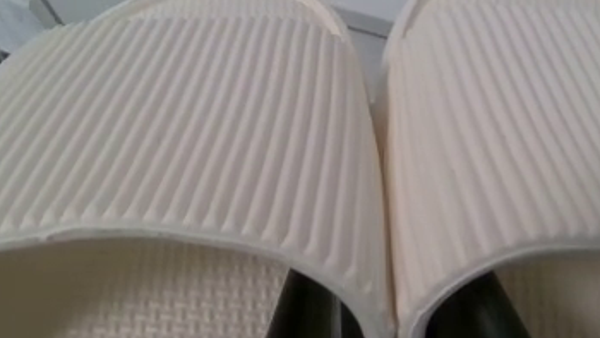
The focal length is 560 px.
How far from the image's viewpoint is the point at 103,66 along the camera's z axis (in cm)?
13.2

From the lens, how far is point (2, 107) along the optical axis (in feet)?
0.40

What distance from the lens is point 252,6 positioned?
0.17 meters

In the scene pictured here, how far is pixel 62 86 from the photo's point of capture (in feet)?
0.41
